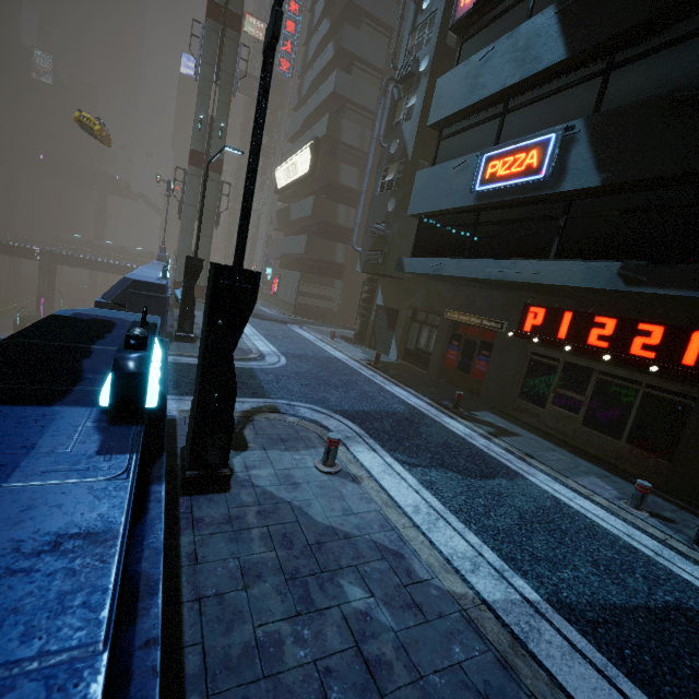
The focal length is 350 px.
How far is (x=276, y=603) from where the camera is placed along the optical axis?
336cm

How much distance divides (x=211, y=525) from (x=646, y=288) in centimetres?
777

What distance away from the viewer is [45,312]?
4978cm

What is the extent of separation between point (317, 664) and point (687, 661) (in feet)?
13.0

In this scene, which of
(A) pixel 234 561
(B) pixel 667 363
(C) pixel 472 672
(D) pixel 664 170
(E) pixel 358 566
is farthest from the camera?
(B) pixel 667 363

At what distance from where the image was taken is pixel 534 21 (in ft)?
28.5

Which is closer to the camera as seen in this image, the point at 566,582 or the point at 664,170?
the point at 566,582

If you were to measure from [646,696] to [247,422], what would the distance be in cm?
646

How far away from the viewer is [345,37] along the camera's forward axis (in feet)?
83.8

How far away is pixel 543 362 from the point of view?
11125 mm

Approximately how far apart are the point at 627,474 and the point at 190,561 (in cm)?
982

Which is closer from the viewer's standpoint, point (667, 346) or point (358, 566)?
point (358, 566)

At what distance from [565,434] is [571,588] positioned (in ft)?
22.7

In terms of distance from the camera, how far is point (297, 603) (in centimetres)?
341

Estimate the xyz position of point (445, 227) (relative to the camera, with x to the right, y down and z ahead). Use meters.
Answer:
(3.06, -3.90, 11.20)

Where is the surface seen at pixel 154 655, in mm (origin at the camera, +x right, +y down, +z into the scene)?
(-701, 1102, 1257)

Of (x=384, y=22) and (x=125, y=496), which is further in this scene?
(x=384, y=22)

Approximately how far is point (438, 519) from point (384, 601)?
1.87m

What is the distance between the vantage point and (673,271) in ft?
19.0

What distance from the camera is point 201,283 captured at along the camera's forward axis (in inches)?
1027

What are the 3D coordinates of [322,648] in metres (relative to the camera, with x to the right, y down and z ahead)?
(-0.23, 2.60, 3.04)

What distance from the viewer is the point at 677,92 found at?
600 centimetres

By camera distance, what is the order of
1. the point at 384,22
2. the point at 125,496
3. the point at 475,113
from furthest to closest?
the point at 384,22 → the point at 475,113 → the point at 125,496
